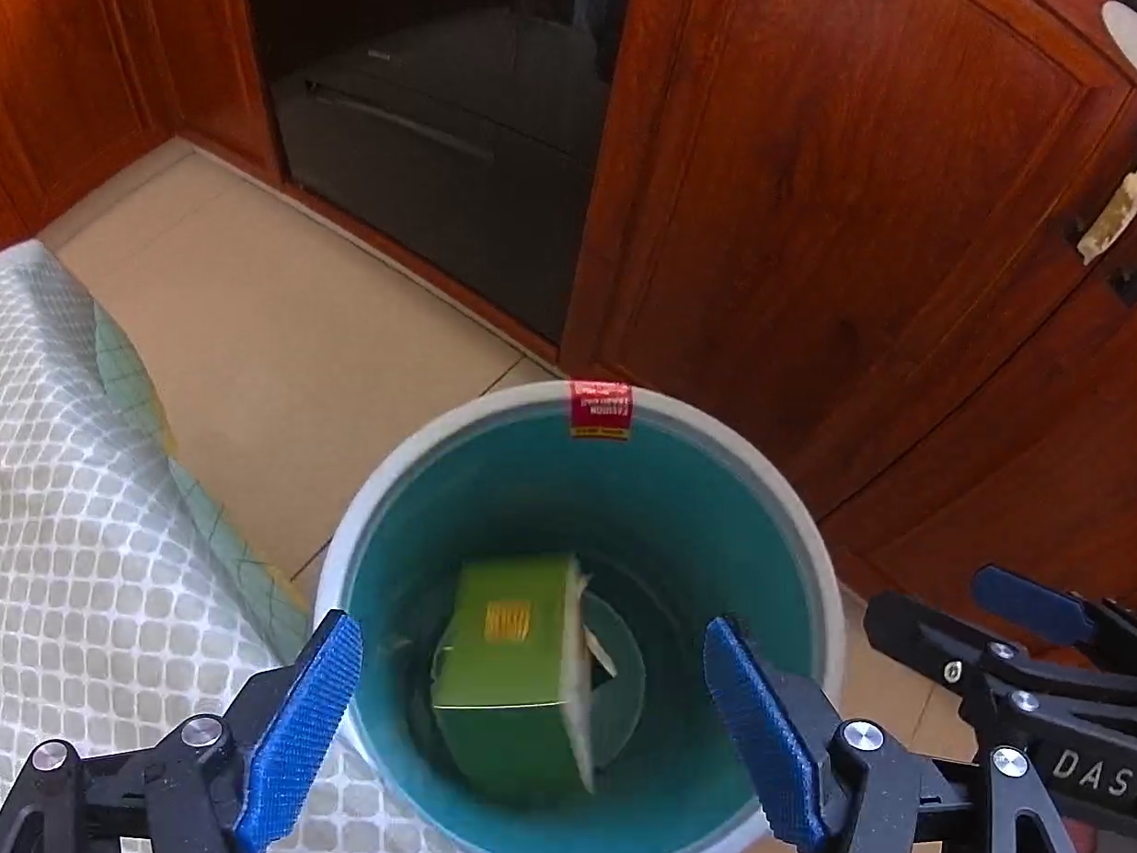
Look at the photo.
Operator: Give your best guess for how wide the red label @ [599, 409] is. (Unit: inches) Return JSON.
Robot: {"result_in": 1.3}
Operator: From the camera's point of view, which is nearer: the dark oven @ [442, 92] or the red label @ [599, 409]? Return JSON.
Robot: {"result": "red label"}
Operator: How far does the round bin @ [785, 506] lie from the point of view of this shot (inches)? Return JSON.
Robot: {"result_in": 9.9}
